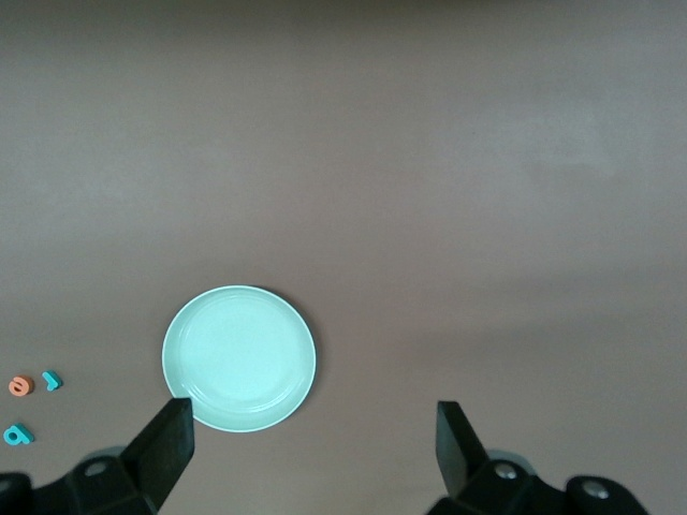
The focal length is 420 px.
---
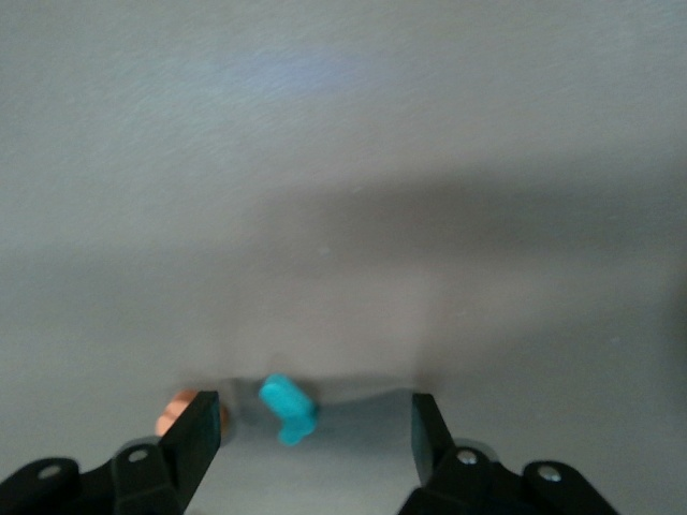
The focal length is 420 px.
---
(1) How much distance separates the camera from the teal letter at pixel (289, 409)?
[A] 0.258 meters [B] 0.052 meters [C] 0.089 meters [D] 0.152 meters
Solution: [D] 0.152 meters
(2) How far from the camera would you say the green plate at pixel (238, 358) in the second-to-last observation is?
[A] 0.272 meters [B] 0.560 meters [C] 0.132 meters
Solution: [B] 0.560 meters
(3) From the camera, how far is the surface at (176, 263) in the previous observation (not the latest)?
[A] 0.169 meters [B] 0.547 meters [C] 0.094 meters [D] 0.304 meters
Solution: [B] 0.547 meters
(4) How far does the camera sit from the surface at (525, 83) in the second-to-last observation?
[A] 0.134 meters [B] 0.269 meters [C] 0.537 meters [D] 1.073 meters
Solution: [C] 0.537 meters
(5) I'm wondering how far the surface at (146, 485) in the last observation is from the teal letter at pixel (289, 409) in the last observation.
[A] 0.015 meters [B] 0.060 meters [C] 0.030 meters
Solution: [B] 0.060 meters
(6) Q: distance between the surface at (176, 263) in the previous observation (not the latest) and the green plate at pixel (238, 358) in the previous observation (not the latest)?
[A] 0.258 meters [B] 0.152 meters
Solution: [B] 0.152 meters
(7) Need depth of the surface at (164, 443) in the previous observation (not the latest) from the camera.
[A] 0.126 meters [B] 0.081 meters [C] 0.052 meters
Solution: [A] 0.126 meters
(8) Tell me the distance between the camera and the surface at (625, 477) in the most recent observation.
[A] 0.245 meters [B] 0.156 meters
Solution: [B] 0.156 meters
